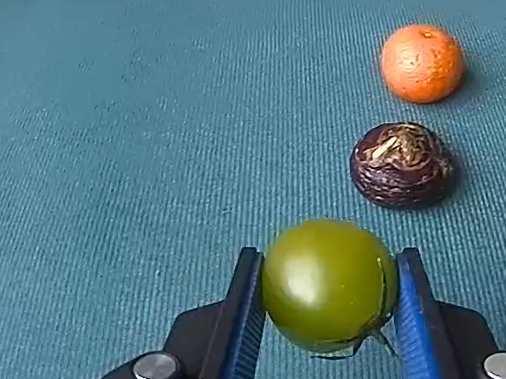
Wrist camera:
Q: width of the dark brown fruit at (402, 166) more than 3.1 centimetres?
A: Yes.
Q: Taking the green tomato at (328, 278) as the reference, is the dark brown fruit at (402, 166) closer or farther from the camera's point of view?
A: Farther.
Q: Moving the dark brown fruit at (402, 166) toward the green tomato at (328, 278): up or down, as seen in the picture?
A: Down.
